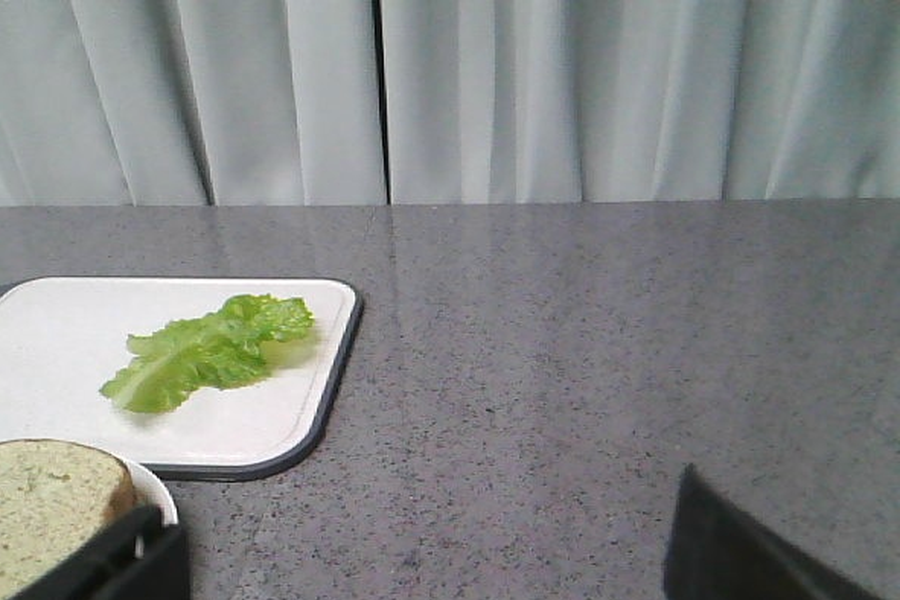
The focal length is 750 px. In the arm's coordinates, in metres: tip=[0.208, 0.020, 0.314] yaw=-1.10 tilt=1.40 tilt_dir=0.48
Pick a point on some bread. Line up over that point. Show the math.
Bread: at (9, 510)
Spot straight below the gripper: below the picture
Offset right in the picture: about -0.192 m
Offset up in the picture: about 0.167 m
Picture right, in the arm's axes = (cos(yaw), sin(yaw)) = (cos(-1.10), sin(-1.10)) = (0.454, -0.891)
Picture up, in the arm's axes = (-sin(yaw), cos(yaw)) = (0.891, 0.454)
Move = offset right * picture right + offset up * picture up = -0.192 * (0.454, -0.891) + 0.167 * (0.891, 0.454) = (0.062, 0.247) m
Target = tip + move = (0.208, 0.020) + (0.062, 0.247) = (0.270, 0.267) m
Length of the move = sqrt(0.062^2 + 0.247^2) = 0.255 m
Lined up before moving (within 0.02 m)? 0.255 >= 0.02, so no
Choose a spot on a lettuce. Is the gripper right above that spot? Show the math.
Lettuce: at (207, 351)
Spot straight below the gripper: below the picture
Offset right in the picture: about -0.159 m
Offset up in the picture: about 0.364 m
Picture right, in the arm's axes = (cos(yaw), sin(yaw)) = (cos(-1.10), sin(-1.10)) = (0.454, -0.891)
Picture up, in the arm's axes = (-sin(yaw), cos(yaw)) = (0.891, 0.454)
Move = offset right * picture right + offset up * picture up = -0.159 * (0.454, -0.891) + 0.364 * (0.891, 0.454) = (0.252, 0.307) m
Target = tip + move = (0.208, 0.020) + (0.252, 0.307) = (0.460, 0.327) m
Length of the move = sqrt(0.252^2 + 0.307^2) = 0.397 m
Lined up (within 0.02 m)? 0.397 >= 0.02, so no
